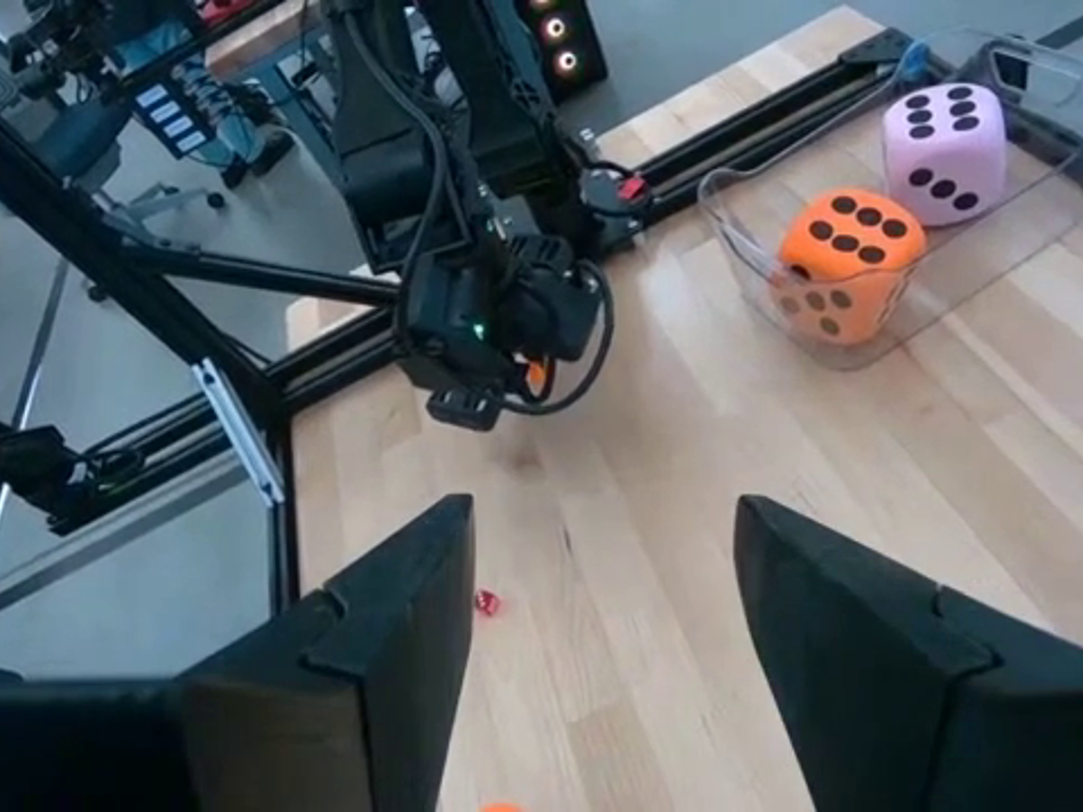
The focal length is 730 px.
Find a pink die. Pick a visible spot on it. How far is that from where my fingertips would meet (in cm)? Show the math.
Where the fingertips would meet: pixel (615, 527), depth: about 10.9 cm
Pink die: pixel (946, 154), depth: about 54.8 cm
Forward = object depth - fingertip depth = 54.8 - 10.9 = 43.9 cm
Right of the fingertips: about 29.3 cm
Down from the fingertips: about -20.6 cm
Distance = sqrt(forward^2 + right^2 + down^2) = sqrt(43.9^2 + 29.3^2 + (-20.6)^2) = 56.7 cm
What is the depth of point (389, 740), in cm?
6.6
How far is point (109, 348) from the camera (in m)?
2.729
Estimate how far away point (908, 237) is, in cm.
49.9
